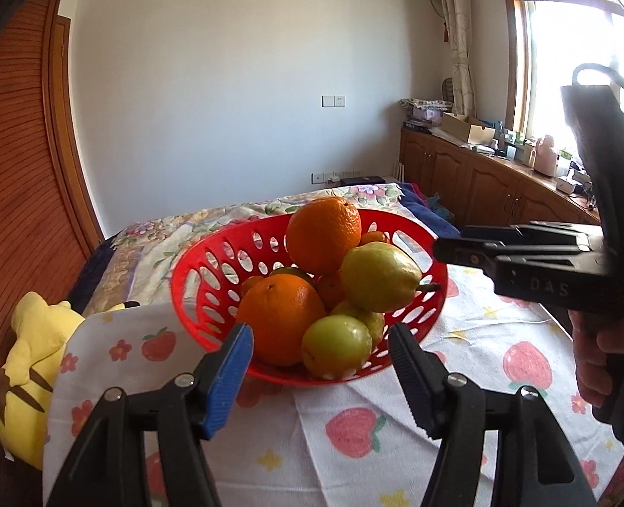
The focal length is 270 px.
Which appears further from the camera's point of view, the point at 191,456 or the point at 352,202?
the point at 352,202

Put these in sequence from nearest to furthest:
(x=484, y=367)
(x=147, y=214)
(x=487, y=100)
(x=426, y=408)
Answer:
(x=426, y=408), (x=484, y=367), (x=487, y=100), (x=147, y=214)

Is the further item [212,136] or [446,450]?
[212,136]

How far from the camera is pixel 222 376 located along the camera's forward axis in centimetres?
8.0

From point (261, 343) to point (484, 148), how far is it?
164.7 centimetres

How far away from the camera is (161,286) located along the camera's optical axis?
29.14 inches

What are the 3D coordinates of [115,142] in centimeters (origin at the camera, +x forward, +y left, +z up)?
(136.9, 140.7, 79.7)

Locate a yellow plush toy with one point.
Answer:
(35,352)

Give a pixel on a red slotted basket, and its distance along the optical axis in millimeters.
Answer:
[203, 258], 256 millimeters

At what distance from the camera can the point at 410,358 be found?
86 millimetres

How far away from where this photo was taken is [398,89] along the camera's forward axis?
1703mm

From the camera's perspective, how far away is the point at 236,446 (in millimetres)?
176

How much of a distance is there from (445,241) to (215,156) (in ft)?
6.049

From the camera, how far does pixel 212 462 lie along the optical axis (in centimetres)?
16.0

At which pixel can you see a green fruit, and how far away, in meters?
(336, 350), 0.171 meters

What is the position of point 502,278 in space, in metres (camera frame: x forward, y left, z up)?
(0.100, -0.089, -0.011)

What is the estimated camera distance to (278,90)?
5.073ft

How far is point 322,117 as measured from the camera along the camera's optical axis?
1730 mm

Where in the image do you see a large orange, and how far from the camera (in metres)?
[324, 236], 0.258 metres

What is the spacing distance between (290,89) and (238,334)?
73.44 inches

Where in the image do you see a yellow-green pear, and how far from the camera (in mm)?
(379, 275), 198 mm

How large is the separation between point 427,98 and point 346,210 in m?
2.184
